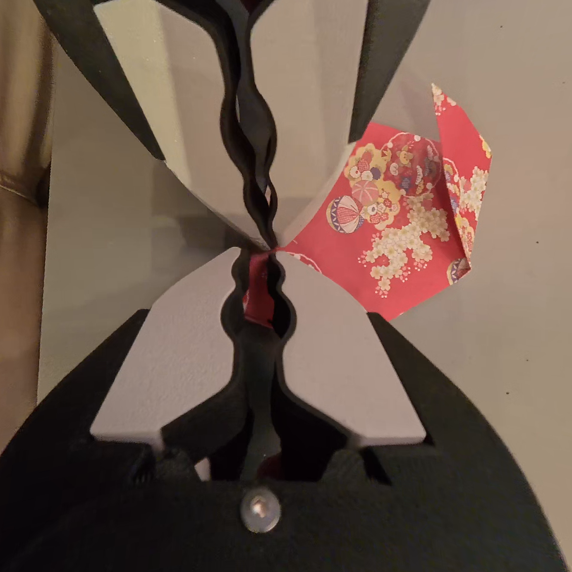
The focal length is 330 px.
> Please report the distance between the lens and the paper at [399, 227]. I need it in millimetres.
about 155 millimetres
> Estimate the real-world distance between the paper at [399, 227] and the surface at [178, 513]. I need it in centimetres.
about 13.9 centimetres
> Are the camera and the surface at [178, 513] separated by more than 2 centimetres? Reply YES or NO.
YES
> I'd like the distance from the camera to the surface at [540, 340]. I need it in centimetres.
about 15.7 centimetres
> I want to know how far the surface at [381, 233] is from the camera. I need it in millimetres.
about 153 millimetres
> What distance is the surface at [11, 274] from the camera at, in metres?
about 0.165 metres
